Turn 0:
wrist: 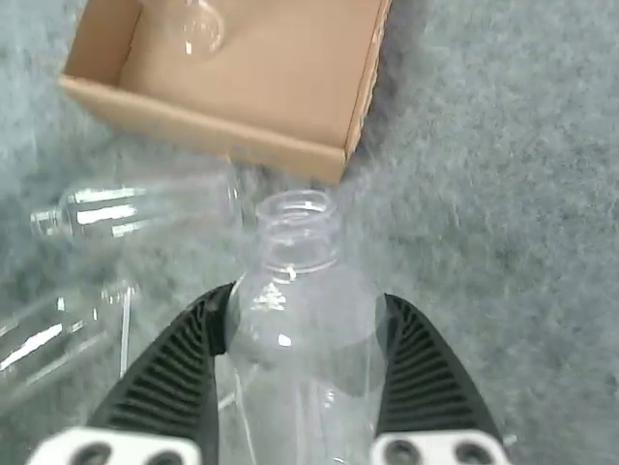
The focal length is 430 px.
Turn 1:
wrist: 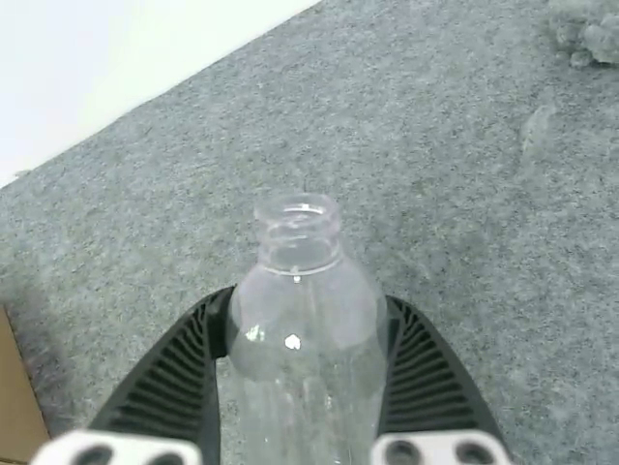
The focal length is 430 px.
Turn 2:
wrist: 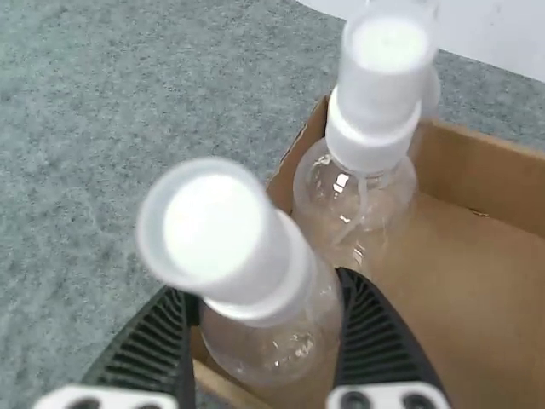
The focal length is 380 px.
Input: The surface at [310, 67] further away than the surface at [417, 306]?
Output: Yes.
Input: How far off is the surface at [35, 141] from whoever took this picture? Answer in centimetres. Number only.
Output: 31.4
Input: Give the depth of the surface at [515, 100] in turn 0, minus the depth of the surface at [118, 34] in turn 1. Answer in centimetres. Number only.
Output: -11.9
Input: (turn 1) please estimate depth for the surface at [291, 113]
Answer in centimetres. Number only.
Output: 35.5
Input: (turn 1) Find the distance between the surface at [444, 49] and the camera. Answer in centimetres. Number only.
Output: 34.7
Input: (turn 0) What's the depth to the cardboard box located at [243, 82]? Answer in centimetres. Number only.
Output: 28.5
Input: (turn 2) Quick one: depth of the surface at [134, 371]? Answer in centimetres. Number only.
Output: 8.5
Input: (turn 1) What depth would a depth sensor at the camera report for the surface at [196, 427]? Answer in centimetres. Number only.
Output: 8.3
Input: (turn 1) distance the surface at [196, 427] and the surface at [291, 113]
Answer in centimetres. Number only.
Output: 30.3
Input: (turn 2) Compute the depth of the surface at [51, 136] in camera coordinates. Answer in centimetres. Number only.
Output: 31.6
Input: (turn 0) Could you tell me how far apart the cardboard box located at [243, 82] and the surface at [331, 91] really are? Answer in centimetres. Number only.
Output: 5.9
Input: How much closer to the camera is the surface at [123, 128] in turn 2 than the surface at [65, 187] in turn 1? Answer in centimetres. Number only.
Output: 6.2
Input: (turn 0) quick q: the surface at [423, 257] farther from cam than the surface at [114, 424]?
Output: Yes.
